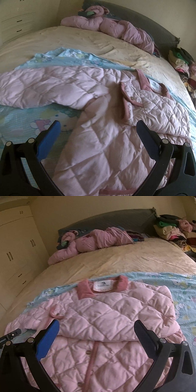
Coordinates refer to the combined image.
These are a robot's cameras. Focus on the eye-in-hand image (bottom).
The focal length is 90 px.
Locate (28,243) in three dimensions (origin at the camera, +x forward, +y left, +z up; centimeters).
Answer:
(159.7, 179.8, 131.5)

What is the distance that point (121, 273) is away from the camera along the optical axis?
1.726 ft

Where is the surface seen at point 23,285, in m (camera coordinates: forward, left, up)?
(1.619, 1.730, 0.192)

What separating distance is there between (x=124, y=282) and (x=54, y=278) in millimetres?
720

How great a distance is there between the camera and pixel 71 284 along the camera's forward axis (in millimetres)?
573

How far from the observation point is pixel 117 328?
22.6 centimetres

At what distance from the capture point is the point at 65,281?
0.669 m

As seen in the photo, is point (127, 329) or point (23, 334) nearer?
point (127, 329)

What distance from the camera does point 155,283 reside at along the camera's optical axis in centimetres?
36.6

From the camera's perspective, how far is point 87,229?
1.482 meters

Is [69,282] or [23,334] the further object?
[69,282]

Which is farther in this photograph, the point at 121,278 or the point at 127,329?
the point at 121,278

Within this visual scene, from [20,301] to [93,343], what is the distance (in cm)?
93.5

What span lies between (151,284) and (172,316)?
20.5 cm

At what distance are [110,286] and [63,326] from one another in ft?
0.839

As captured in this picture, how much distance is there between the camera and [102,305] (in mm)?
291

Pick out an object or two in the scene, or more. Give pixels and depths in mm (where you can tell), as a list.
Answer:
- cream bed (112, 262): 679 mm
- light blue cartoon-print sheet (195, 301)

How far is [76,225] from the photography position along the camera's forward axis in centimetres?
154.2
